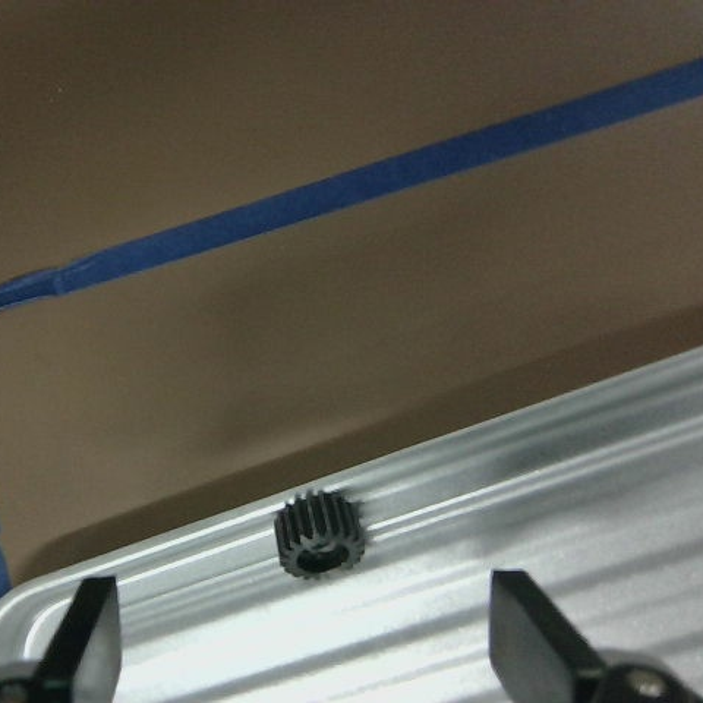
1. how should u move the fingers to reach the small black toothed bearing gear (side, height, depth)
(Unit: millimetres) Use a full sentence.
Reaching the small black toothed bearing gear means the fingers travel 5 mm right, 13 mm up and 6 mm forward.
